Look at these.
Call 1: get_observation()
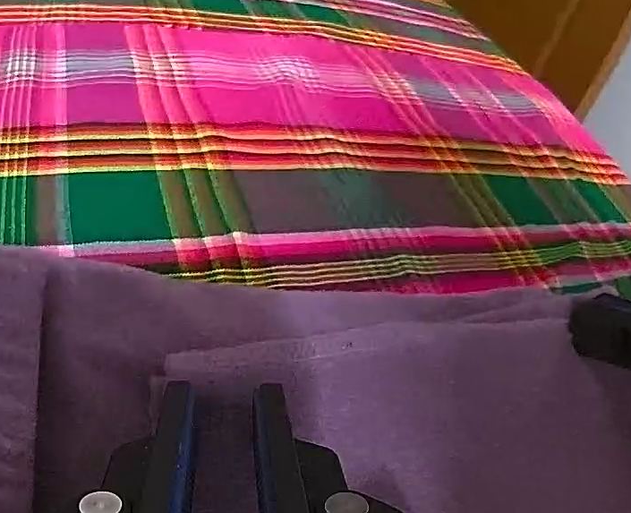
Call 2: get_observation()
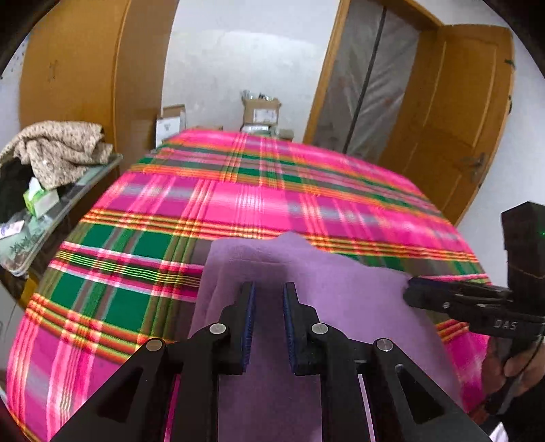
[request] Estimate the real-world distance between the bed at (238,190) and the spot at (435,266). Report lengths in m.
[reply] 0.342 metres
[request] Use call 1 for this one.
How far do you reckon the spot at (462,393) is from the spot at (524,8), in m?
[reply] 1.167 metres
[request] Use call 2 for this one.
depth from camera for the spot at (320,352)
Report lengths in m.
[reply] 0.069 metres
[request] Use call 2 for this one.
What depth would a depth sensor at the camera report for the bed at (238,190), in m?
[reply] 0.302 metres
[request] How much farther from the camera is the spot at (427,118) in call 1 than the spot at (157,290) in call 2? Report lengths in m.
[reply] 0.148 metres
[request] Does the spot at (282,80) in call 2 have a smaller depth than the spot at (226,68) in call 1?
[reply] No
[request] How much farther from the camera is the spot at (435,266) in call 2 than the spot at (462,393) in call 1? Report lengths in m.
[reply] 0.109 metres
